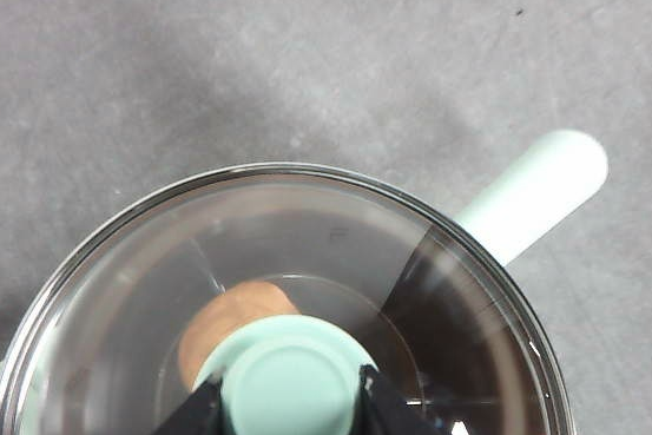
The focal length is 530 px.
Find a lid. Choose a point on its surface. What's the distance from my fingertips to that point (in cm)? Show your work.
Where the fingertips would meet: pixel (296, 387), depth ≈ 12.3 cm
Lid: pixel (150, 337), depth ≈ 17.9 cm
Ahead = object depth − fingertip depth = 17.9 − 12.3 = 5.6 cm
Right of the fingertips ≈ -4.8 cm
Down from the fingertips ≈ -0.3 cm
Distance = √(ahead² + right² + down²) = √(5.6² + (-4.8)² + (-0.3)²) = 7.4 cm
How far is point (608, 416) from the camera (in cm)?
30.6
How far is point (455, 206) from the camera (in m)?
0.336
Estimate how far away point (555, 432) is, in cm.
16.3
